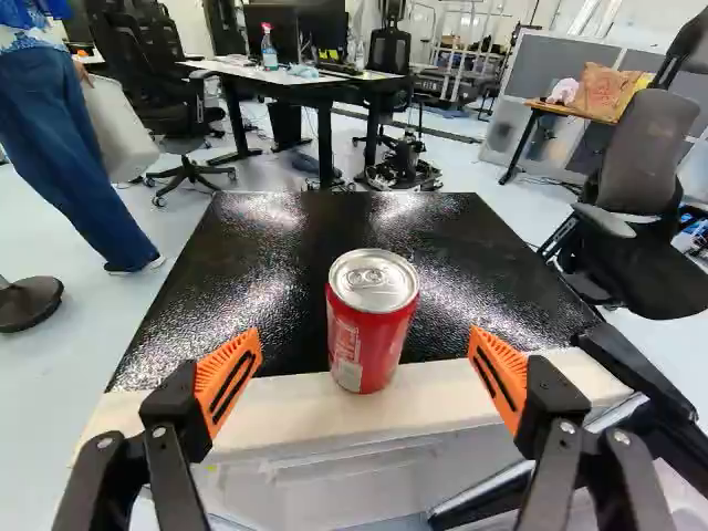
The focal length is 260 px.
A straight line from the desk located at x=322, y=83 to point x=426, y=416 would be 66.1 inches long.
Relative to the camera, the desk located at x=322, y=83 sits at a depth of 55.4 inches.
The range from the camera to the small fridge located at x=294, y=248 is 13.3 inches.
The range offset of point x=399, y=48 beyond point x=653, y=142 is 46.1 inches.
